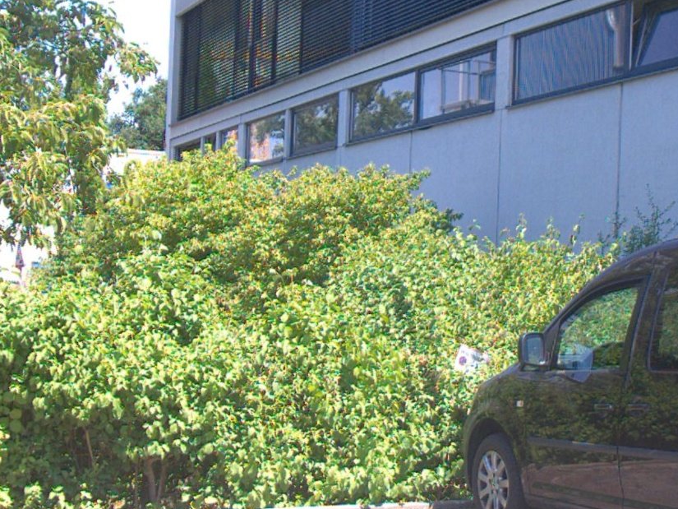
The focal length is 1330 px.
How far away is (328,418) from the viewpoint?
30.6 feet

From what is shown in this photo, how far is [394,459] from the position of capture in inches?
364

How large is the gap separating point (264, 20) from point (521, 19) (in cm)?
1169

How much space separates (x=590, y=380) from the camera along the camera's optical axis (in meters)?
7.57

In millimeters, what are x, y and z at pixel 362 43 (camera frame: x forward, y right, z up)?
(23091, 419, 3498)

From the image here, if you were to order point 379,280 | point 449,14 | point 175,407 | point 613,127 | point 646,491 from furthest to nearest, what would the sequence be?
point 449,14
point 613,127
point 379,280
point 175,407
point 646,491

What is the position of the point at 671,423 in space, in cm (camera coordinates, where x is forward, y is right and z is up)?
(682, 172, -83)

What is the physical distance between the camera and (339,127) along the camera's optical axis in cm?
2358

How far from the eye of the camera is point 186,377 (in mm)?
8526

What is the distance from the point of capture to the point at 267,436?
894cm

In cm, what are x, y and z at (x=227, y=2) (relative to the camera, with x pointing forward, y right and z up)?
(3084, -257, 555)

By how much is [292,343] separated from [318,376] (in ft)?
0.96

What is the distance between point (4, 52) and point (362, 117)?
1315 centimetres

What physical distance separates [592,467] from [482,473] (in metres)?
1.41

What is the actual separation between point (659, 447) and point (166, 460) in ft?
11.4

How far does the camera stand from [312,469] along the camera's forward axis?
9279 millimetres

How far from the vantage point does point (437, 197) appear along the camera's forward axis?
66.0 feet

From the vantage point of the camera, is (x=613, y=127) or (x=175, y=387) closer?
(x=175, y=387)

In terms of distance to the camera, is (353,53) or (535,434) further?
(353,53)

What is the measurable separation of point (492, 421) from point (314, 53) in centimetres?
1746

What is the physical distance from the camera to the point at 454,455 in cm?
975

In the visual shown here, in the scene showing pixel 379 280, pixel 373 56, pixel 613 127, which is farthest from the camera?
pixel 373 56

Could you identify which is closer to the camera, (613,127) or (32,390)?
(32,390)
